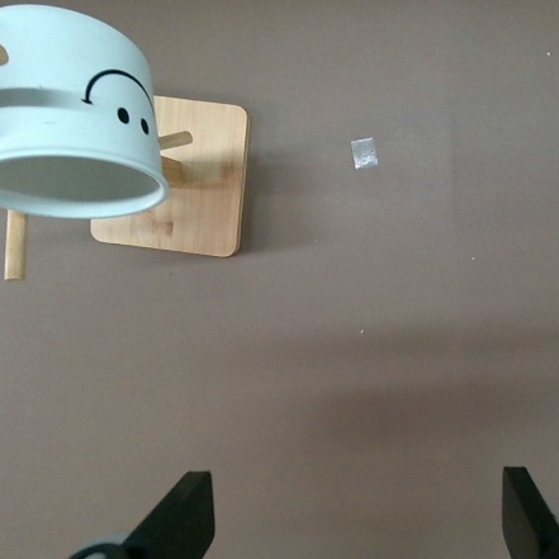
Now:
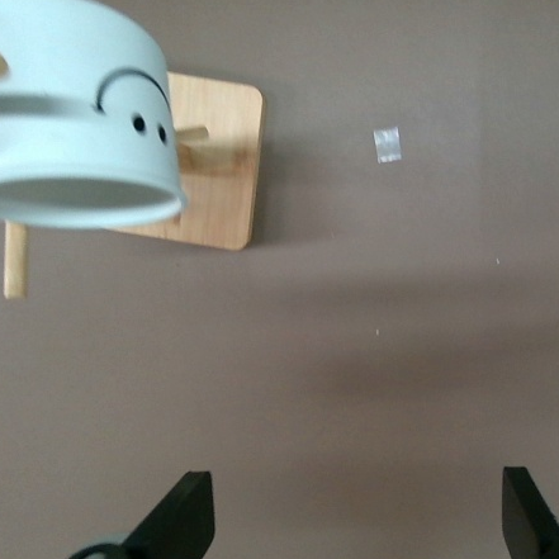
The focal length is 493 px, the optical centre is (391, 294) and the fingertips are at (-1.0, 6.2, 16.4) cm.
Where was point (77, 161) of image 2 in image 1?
[68, 144]
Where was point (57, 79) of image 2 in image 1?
[52, 75]
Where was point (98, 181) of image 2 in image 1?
[86, 163]
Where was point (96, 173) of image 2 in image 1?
[85, 154]
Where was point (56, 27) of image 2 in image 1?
[53, 33]
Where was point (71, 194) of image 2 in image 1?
[64, 184]
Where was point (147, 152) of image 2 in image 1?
[131, 139]
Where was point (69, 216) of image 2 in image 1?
[63, 206]
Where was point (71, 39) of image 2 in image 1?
[65, 44]
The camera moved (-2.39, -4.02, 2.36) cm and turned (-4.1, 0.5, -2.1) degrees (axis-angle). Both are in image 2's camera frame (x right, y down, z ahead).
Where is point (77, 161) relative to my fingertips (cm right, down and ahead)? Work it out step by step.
In image 1: (68, 144)
Lens distortion: small
Without the rotation = (68, 144) rotated by (4.1, -0.5, 2.1) degrees = (60, 91)
Disparity in y = 91 - 161 = -70 px
Pixels from centre = 91 - 294 = -203 px
Depth = (focal length · move down - pixels from centre · move ahead) / disparity = (493 · (-4.02) - (-203) · 2.36) / (-70) = (-1981.86 - (-479.08)) / (-70) = -1502.78 / (-70) = 21.5 cm
Right of the camera ≈ -13.9 cm
Down from the camera ≈ -5.8 cm
From the fingertips = (right, down, depth) - fingertips = (-13.9, -5.8, 21.5) - (-1.0, 6.2, 16.4) = (-12.9, -12.0, 5.1) cm
Between the fingers? no
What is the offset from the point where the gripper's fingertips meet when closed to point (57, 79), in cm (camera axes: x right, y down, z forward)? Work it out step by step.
In image 1: (52, 75)
Lens distortion: small
Without the rotation = (52, 75) rotated by (4.1, -0.5, 2.1) degrees = (42, 17)
Disparity in y = 17 - 79 = -62 px
Pixels from centre = 17 - 294 = -277 px
Depth = (focal length · move down - pixels from centre · move ahead) / disparity = (493 · (-4.02) - (-277) · 2.36) / (-62) = (-1981.86 - (-653.72)) / (-62) = -1328.14 / (-62) = 21.4 cm
Right of the camera ≈ -14.7 cm
Down from the camera ≈ -9.5 cm
From the fingertips = (right, down, depth) - fingertips = (-14.7, -9.5, 21.4) - (-1.0, 6.2, 16.4) = (-13.7, -15.7, 5.0) cm
Between the fingers? no
